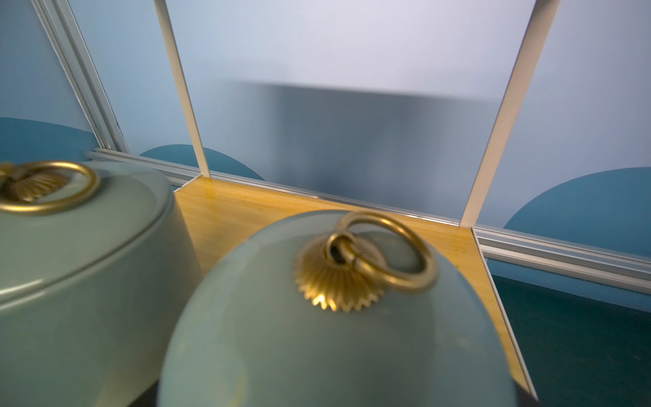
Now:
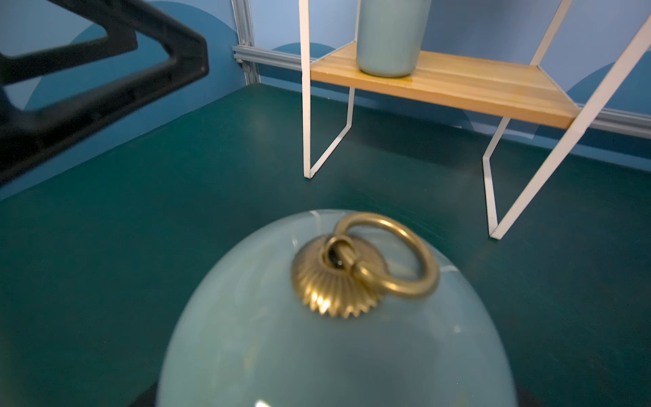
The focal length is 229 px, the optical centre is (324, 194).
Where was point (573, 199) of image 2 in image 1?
out of view
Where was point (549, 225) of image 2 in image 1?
out of view
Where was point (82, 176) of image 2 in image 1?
out of view
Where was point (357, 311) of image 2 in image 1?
moved
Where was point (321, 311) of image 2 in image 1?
moved
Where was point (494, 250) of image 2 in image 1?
out of view
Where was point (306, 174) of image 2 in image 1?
out of view
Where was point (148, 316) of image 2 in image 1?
out of view
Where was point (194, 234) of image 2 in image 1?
out of view
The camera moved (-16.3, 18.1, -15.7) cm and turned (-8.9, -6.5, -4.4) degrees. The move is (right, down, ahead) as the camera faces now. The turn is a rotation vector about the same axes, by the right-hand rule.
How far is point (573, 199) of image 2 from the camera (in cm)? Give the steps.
Same point in image 1: out of view, so can't triangulate
Estimated depth: about 39.2 cm
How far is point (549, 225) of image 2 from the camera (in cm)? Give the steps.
Same point in image 1: out of view, so can't triangulate
Estimated depth: about 34.7 cm
